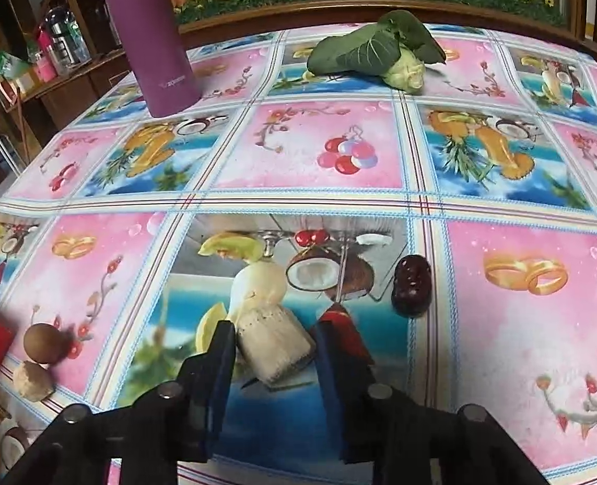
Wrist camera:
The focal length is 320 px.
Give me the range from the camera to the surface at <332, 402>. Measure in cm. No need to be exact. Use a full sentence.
From where the picture was taken, the surface at <332, 402> is about 8 centimetres away.
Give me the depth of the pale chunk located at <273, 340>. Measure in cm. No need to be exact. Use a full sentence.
From where the picture was taken, the pale chunk located at <273, 340> is about 11 centimetres away.
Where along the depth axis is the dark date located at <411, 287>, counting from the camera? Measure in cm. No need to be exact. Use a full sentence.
Measured from the camera, the dark date located at <411, 287> is 12 centimetres away.
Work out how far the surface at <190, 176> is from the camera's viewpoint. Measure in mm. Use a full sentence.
Seen from the camera, the surface at <190, 176> lies at a depth of 225 millimetres.
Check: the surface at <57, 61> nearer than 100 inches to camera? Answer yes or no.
yes
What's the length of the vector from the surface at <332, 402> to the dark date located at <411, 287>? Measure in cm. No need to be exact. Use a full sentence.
From the surface at <332, 402> to the dark date located at <411, 287> it is 6 centimetres.
